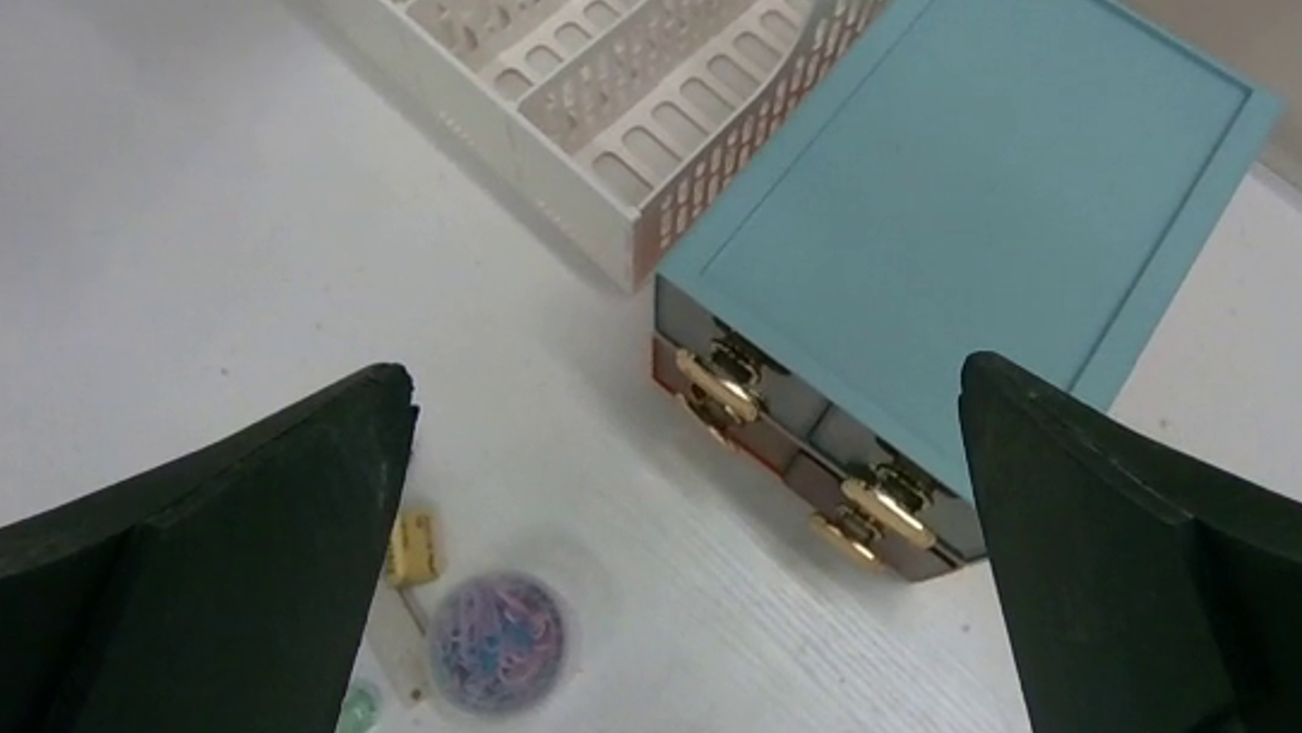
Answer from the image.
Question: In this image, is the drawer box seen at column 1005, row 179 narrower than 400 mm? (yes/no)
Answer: yes

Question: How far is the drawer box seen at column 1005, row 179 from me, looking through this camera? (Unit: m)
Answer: around 0.377 m

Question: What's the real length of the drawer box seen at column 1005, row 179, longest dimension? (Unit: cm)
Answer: around 25.8 cm

